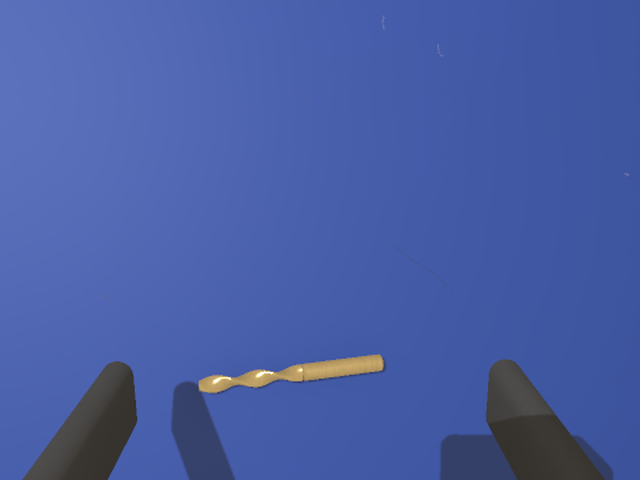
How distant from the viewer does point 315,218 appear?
213 millimetres

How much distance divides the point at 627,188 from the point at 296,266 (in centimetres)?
13.2

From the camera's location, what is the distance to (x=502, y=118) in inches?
8.97

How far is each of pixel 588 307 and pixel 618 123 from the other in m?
0.072

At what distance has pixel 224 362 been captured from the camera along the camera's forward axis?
205mm

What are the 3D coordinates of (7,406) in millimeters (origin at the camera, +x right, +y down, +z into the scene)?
(-100, 53, 192)

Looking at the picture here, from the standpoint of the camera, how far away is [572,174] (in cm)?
23.3

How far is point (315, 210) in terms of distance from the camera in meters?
0.213

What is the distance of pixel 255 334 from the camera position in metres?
0.208

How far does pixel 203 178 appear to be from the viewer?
0.206m

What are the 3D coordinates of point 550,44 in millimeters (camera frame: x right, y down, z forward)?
(87, -74, 233)

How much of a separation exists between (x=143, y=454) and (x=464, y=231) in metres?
0.136

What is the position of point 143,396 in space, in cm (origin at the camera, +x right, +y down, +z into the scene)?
(-5.9, 5.2, 20.0)

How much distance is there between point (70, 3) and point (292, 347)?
0.452 ft

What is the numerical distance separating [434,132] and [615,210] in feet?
0.255

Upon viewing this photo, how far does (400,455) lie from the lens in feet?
0.710

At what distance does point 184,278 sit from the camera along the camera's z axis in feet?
0.668
